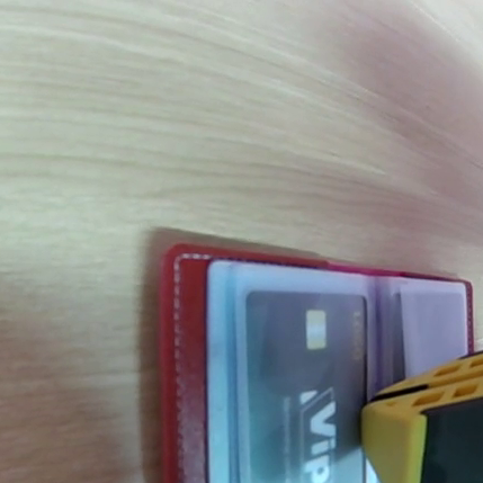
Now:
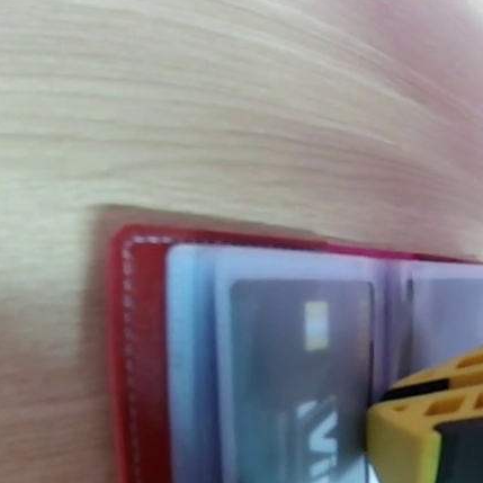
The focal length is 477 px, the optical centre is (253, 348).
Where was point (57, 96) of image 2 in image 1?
[120, 129]
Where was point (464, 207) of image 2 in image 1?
[447, 229]
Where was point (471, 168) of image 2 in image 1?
[454, 194]
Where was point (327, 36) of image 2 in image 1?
[330, 82]
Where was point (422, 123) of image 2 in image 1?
[410, 155]
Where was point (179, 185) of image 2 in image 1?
[214, 206]
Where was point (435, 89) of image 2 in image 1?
[422, 125]
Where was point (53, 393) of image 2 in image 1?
[115, 366]
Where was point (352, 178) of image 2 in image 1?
[350, 203]
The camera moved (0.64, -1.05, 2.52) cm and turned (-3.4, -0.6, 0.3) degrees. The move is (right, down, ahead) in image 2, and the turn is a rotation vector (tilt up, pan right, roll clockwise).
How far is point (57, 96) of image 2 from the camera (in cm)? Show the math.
Match in image 1: (120, 129)
Lens distortion: too large to triangulate
Estimated depth ≈ 7.8 cm
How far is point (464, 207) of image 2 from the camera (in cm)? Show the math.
Match in image 1: (447, 229)
Lens distortion: too large to triangulate
Estimated depth ≈ 17.0 cm
